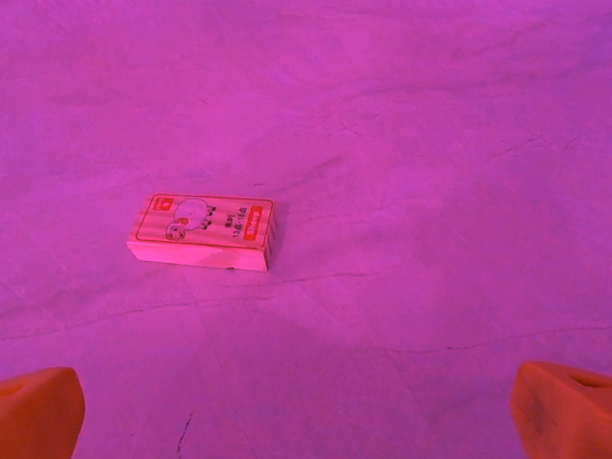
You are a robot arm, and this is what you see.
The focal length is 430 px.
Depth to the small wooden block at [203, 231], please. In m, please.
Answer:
0.177 m
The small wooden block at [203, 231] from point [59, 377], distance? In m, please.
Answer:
0.097 m
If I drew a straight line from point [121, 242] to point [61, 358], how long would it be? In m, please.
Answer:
0.055 m
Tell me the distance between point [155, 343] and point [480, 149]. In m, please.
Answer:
0.175 m
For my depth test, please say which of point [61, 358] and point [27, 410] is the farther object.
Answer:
point [61, 358]
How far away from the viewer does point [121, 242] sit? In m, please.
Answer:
0.192 m
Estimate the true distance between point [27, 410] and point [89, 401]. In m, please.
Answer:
0.084 m
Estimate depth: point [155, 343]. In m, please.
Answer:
0.162 m
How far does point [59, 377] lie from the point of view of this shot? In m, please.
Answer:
0.085 m
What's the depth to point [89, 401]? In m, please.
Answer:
0.150 m
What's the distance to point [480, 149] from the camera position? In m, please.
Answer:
0.216 m
